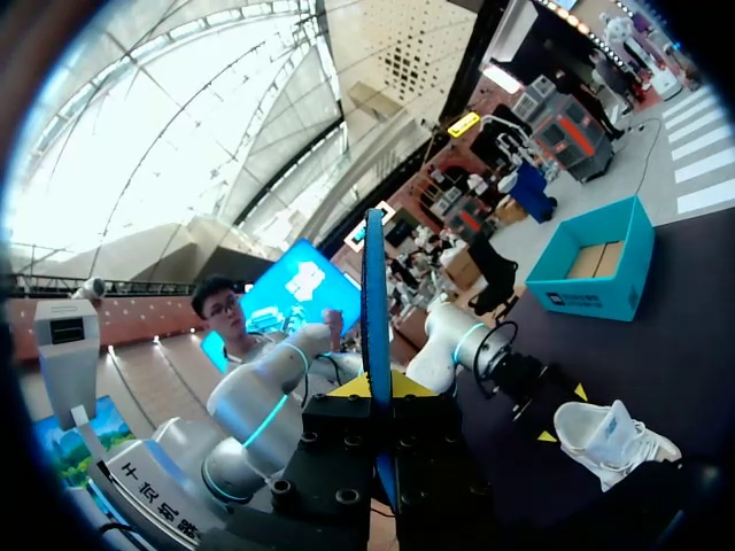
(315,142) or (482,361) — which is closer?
(482,361)

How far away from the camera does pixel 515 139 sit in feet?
13.252

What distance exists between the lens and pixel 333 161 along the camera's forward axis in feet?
19.746

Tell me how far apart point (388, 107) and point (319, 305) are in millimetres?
6060

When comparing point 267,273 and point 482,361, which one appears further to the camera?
point 267,273

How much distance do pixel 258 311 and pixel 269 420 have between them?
124.1 cm

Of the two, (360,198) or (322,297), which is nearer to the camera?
(322,297)

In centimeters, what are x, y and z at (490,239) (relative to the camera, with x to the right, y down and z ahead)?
(237.2, -95.3, 492.7)

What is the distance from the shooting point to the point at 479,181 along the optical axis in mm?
5392

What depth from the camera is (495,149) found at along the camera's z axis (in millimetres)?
4902

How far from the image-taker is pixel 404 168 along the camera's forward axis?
6.720 metres

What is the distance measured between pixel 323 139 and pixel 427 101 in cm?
289.9

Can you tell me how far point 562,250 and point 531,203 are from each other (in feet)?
9.476

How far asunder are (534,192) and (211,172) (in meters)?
5.625

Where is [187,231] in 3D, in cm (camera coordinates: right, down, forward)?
(-405.3, -106.1, 372.6)

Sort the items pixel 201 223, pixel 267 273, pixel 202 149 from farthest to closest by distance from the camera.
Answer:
pixel 201 223, pixel 202 149, pixel 267 273

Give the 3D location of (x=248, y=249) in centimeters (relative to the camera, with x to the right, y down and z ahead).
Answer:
(-319.7, -77.8, 508.4)

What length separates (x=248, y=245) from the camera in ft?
17.005

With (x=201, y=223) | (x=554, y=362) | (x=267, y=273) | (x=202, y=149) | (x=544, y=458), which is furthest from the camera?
(x=201, y=223)

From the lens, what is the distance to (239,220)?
5088mm

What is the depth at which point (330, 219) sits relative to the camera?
7051mm

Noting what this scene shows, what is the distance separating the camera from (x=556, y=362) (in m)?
0.488

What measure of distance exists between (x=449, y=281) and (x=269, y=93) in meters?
5.049
